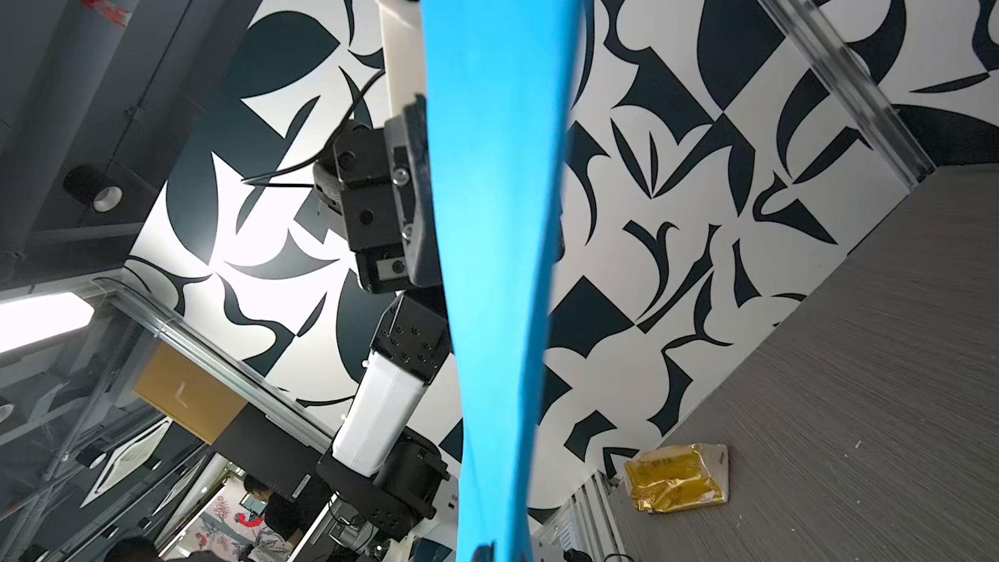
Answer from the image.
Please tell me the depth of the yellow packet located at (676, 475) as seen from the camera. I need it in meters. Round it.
0.64 m
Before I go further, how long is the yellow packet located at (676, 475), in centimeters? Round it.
16 cm
